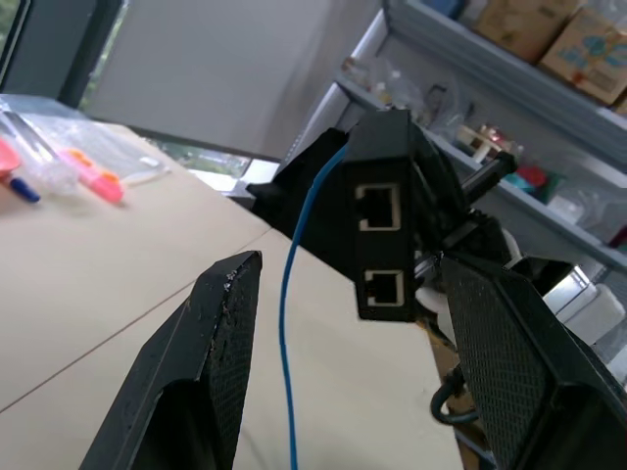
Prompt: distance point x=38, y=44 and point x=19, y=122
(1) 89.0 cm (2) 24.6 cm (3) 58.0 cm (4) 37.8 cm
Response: 4

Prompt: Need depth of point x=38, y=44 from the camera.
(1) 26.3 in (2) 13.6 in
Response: 1

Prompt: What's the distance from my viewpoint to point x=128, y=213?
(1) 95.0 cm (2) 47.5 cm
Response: 2

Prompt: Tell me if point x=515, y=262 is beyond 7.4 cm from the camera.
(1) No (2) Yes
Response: 2

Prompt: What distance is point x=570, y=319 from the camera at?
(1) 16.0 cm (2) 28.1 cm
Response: 1

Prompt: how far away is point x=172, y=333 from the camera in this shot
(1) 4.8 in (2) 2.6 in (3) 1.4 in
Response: 2

